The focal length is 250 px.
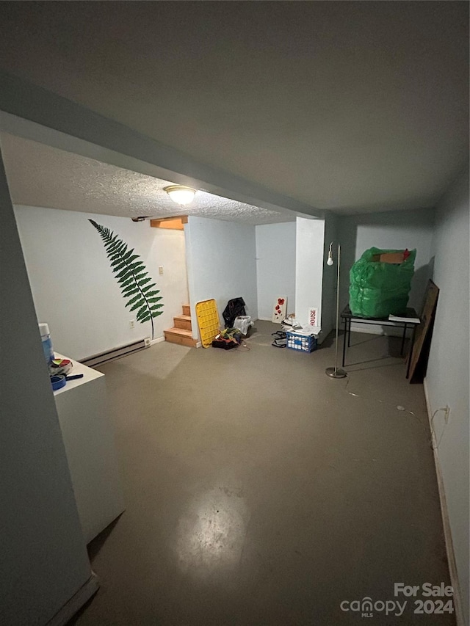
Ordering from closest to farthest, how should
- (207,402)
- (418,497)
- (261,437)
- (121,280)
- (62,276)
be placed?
(418,497) < (261,437) < (207,402) < (62,276) < (121,280)

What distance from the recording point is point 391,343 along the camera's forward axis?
12.8 feet

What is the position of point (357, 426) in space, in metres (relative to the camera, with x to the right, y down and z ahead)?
(1.04, 0.97, 2.16)

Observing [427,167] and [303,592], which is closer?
[303,592]

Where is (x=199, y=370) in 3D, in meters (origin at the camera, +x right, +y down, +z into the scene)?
(-0.47, 0.76, 3.32)

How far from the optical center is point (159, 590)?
1.16 metres

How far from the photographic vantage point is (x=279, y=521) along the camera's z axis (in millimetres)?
1438

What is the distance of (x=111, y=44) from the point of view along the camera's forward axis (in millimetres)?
681

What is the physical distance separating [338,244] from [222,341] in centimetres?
253

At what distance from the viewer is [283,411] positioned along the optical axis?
2400 millimetres

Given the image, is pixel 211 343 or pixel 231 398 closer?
pixel 231 398

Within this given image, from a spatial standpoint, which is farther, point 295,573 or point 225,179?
point 225,179

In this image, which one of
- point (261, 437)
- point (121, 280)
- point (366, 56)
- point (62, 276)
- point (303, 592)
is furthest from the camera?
point (121, 280)

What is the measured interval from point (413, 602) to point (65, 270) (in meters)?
4.08

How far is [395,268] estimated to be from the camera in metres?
2.81

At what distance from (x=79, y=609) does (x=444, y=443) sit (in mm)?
2097

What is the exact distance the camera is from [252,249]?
17.4ft

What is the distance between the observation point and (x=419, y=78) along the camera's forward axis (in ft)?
2.71

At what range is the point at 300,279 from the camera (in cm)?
390

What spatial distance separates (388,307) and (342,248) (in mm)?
1774

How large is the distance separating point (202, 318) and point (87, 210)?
2.14m

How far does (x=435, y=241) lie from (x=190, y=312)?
358 centimetres

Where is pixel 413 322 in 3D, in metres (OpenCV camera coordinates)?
(1.87, 0.10, 2.67)
